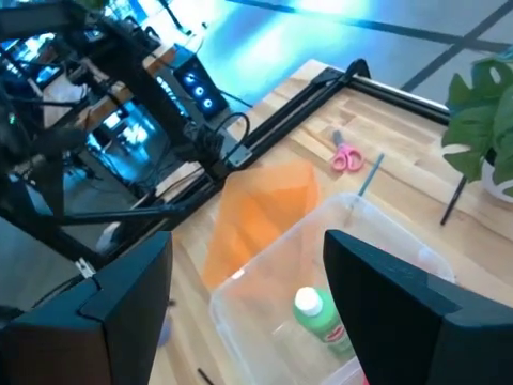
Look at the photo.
From the camera's view, to reach the green paint bottle near [315, 311], which way must the leafy plant near [508, 111] travel horizontally?
=> Left.
Measured from the leafy plant near [508, 111], is the green paint bottle near [315, 311] up or down in the camera frame?
=> Down.
